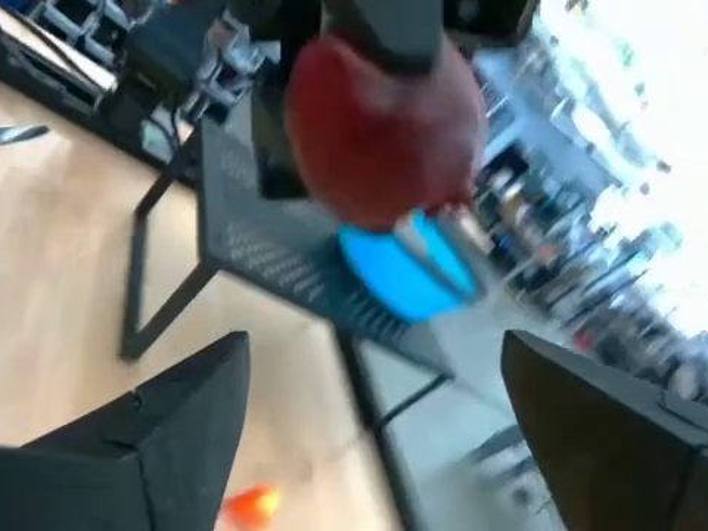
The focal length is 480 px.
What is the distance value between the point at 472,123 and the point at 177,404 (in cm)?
8.5

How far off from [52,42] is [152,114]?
18.2 centimetres

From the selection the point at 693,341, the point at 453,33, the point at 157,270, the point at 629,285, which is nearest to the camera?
the point at 453,33

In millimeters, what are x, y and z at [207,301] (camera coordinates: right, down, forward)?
(-162, 40, 514)

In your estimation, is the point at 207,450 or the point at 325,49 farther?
the point at 325,49

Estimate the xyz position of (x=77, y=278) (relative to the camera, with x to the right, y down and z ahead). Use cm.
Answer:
(-24.0, 1.1, 39.7)

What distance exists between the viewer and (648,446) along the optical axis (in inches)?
2.56

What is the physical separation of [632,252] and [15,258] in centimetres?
492.5

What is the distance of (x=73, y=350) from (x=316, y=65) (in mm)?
340

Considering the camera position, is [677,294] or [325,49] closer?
[325,49]

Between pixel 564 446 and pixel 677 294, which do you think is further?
pixel 677 294

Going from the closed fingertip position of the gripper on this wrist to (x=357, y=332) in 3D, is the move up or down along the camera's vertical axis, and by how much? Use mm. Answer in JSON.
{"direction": "down", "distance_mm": 42}

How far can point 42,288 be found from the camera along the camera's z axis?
36.4 centimetres

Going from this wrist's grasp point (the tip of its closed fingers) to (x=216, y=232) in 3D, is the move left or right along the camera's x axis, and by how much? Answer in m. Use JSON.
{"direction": "left", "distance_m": 0.108}

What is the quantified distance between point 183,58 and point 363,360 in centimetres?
43.5

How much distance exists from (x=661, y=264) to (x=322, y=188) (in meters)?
5.015

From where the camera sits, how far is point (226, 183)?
16.29 inches

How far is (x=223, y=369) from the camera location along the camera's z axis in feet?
0.276

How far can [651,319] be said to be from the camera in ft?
14.046

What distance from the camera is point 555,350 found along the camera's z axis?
0.306 ft

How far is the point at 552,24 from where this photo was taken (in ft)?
15.008

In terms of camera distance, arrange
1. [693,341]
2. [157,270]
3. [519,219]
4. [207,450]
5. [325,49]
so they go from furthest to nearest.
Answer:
1. [519,219]
2. [693,341]
3. [157,270]
4. [325,49]
5. [207,450]

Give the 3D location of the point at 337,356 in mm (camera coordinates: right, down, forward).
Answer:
(-24, 125, 652)

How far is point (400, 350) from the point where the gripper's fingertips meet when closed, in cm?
37.1

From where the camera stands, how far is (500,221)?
16.021 feet

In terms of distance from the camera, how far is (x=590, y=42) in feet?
14.693

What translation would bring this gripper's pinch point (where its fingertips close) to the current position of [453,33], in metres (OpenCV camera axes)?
(0.036, -0.115, 0.088)
